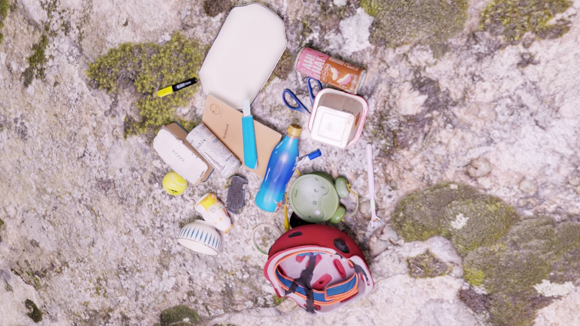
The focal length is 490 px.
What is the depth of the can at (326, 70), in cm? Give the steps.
Opposite edges: (297, 57), (362, 82)
Actual size across the line of sight ~ 15.0 cm
Apparent size = sqrt((362 - 297)**2 + (82 - 57)**2) = 70 px
Depth = focal length * actual size / apparent size = 490 * 15.0 / 70 = 105.0 cm
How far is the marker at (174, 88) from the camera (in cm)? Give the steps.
Opposite edges: (157, 94), (197, 79)
Actual size across the line of sight ~ 11.0 cm
Apparent size = sqrt((197 - 157)**2 + (94 - 79)**2) = 43 px
Depth = focal length * actual size / apparent size = 490 * 11.0 / 43 = 125.3 cm
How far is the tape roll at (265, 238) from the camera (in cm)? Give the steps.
Opposite edges: (273, 224), (256, 249)
Actual size across the line of sight ~ 7.6 cm
Apparent size = sqrt((273 - 256)**2 + (249 - 224)**2) = 30 px
Depth = focal length * actual size / apparent size = 490 * 7.6 / 30 = 124.1 cm
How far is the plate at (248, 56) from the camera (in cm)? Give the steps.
Opposite edges: (268, 8), (220, 100)
Actual size across the line of sight ~ 24.3 cm
Apparent size = sqrt((268 - 220)**2 + (100 - 8)**2) = 104 px
Depth = focal length * actual size / apparent size = 490 * 24.3 / 104 = 114.5 cm
